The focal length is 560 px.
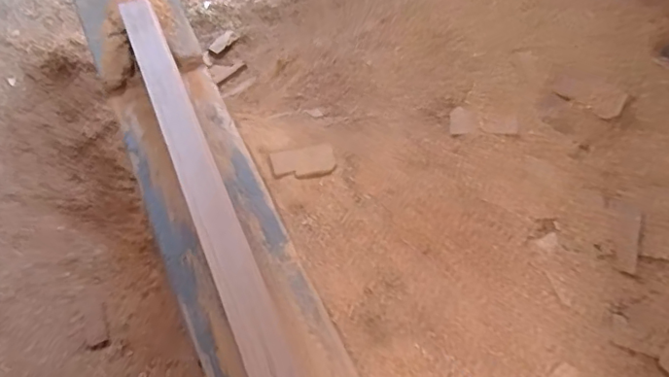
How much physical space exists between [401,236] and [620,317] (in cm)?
33.4

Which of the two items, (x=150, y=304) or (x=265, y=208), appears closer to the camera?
(x=265, y=208)

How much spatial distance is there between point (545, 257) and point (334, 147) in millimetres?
367

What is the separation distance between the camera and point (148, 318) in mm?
1398

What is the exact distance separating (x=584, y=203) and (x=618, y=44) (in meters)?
0.290

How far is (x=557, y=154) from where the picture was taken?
91.0cm

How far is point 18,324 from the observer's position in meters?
1.419

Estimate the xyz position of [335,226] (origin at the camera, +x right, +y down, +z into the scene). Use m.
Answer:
(0.001, 0.058, 0.859)

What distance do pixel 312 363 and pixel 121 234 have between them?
92.5 cm

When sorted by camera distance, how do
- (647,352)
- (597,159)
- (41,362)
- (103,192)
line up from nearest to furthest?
(647,352) < (597,159) < (41,362) < (103,192)

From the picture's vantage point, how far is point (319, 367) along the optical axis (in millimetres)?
733

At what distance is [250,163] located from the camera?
2.976 feet

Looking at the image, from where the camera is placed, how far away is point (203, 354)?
74.9cm

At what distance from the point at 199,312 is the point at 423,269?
0.329 m

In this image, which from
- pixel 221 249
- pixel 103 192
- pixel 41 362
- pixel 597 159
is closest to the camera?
pixel 221 249

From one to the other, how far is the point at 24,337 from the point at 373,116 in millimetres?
1077

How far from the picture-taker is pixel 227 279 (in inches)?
26.77

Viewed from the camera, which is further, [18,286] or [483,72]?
[18,286]

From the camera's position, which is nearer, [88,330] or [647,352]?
[647,352]

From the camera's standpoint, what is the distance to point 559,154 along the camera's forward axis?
91.0 cm

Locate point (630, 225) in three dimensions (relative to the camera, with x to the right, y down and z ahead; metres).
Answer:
(0.448, 0.056, 0.879)

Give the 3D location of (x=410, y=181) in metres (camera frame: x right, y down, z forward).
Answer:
(0.119, -0.012, 0.883)

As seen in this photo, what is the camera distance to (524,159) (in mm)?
895
